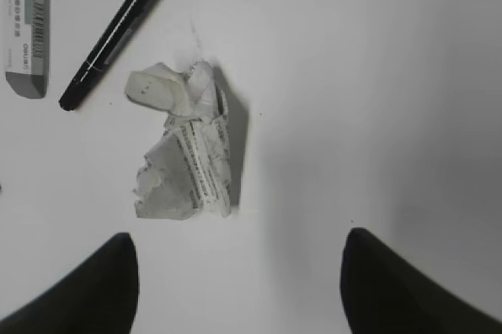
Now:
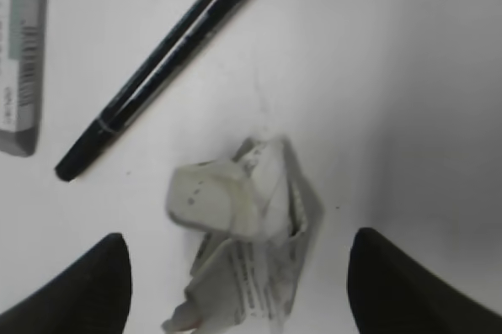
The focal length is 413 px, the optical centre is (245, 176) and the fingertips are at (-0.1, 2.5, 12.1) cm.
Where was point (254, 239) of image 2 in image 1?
[188, 118]
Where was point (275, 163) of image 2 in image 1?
[205, 74]
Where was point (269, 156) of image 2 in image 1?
[200, 69]
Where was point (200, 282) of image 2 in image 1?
[156, 151]
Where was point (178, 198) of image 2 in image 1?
[134, 89]
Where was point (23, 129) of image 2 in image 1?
[36, 74]
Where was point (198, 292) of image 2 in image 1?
[154, 159]
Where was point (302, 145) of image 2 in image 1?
[231, 69]
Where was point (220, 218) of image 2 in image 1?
[164, 104]
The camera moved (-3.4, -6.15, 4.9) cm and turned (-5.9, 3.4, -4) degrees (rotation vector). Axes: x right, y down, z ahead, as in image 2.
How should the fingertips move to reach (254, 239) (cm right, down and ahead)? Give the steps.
Same point in image 1: (188, 118)
Lens distortion: small
Without the rotation = (188, 118) rotated by (5.9, -3.4, 4) degrees = (167, 68)
Disparity in y = 68 - 239 = -171 px
Pixels from centre = 68 - 176 = -108 px
Depth = (focal length * move down - pixels from centre * move ahead) / disparity = (413 * (-6.15) - (-108) * 4.9) / (-171) = (-2539.95 - (-529.2)) / (-171) = -2010.75 / (-171) = 11.8 cm
Right of the camera = (x - centre x) * depth / focal length = (254 - 245) * 11.8 / 413 = 0.3 cm
Down from the camera = (y - centre y) * depth / focal length = (239 - 176) * 11.8 / 413 = 1.8 cm
Offset = (right, down, depth) - fingertips = (0.3, 1.8, 11.8) - (-0.1, 2.5, 12.1) = (0.4, -0.7, -0.3) cm
Would the fingertips close on that exact spot? yes
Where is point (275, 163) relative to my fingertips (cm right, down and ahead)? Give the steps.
Same point in image 1: (205, 74)
Lens distortion: small
Without the rotation = (205, 74) rotated by (5.9, -3.4, 4) degrees = (187, 23)
Disparity in y = 23 - 163 = -140 px
Pixels from centre = 23 - 176 = -153 px
Depth = (focal length * move down - pixels from centre * move ahead) / disparity = (413 * (-6.15) - (-153) * 4.9) / (-140) = (-2539.95 - (-749.7)) / (-140) = -1790.25 / (-140) = 12.8 cm
Right of the camera = (x - centre x) * depth / focal length = (275 - 245) * 12.8 / 413 = 0.9 cm
Down from the camera = (y - centre y) * depth / focal length = (163 - 176) * 12.8 / 413 = -0.4 cm
Offset = (right, down, depth) - fingertips = (0.9, -0.4, 12.8) - (-0.1, 2.5, 12.1) = (1.0, -2.9, 0.7) cm
Would the fingertips close on that exact spot? no
